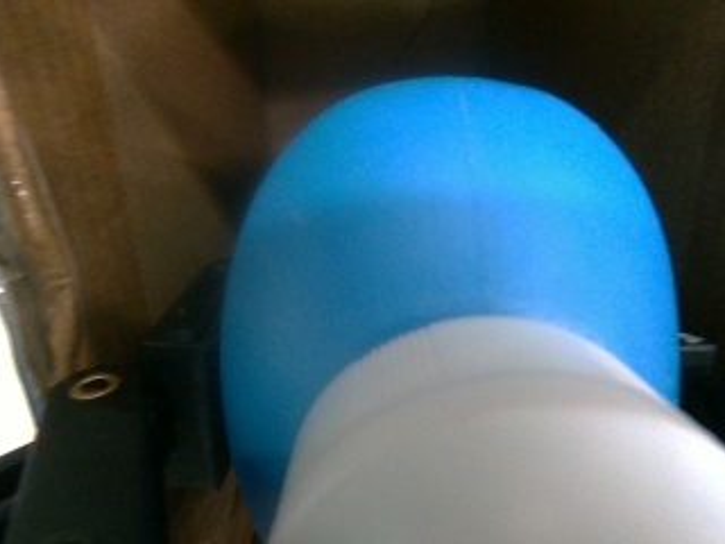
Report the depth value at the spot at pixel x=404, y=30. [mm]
187 millimetres
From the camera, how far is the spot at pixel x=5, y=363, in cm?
25.8 centimetres
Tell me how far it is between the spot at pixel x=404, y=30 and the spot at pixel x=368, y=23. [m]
0.014 metres
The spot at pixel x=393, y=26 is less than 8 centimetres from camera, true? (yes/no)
no
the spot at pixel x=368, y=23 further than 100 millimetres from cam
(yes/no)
yes
